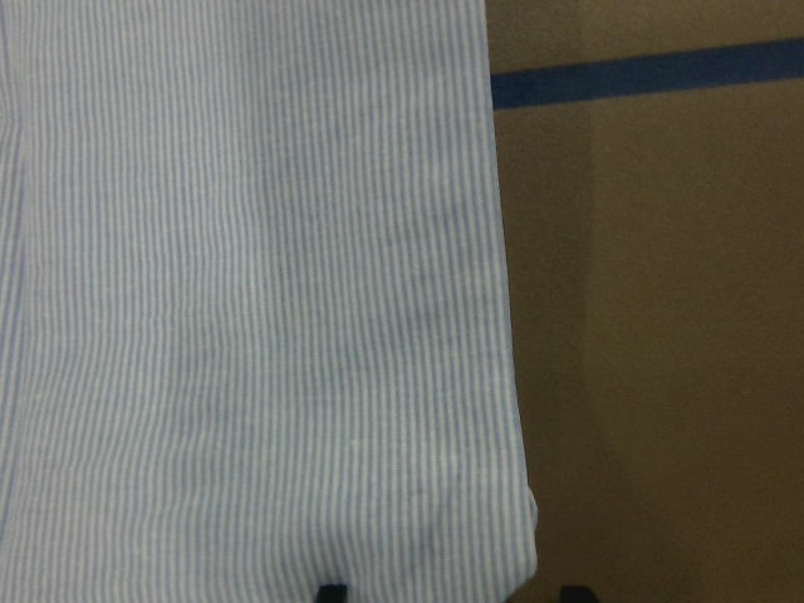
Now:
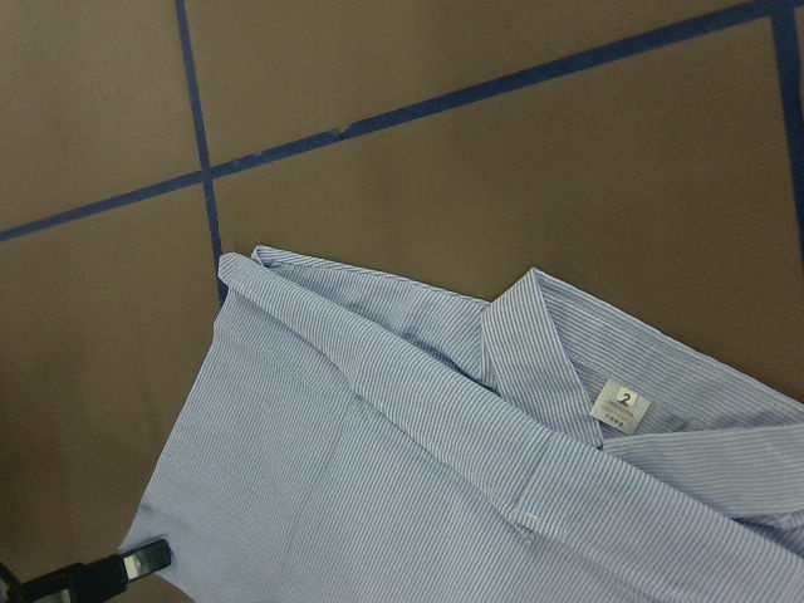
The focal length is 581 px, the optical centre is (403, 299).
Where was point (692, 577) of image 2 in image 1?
out of view
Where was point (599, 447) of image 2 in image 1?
out of view
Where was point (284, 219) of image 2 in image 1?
out of view
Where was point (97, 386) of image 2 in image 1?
out of view
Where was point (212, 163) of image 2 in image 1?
out of view
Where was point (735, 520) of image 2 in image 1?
out of view
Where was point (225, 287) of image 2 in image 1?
out of view
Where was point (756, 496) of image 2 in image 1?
out of view
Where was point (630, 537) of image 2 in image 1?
out of view
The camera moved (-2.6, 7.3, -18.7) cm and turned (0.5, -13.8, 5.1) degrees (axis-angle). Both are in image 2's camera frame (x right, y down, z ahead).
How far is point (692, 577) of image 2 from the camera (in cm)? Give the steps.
Same point in image 1: out of view, so can't triangulate
Estimated depth ≈ 29.5 cm
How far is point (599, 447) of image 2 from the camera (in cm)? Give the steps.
Same point in image 1: out of view, so can't triangulate
Estimated depth ≈ 33.5 cm
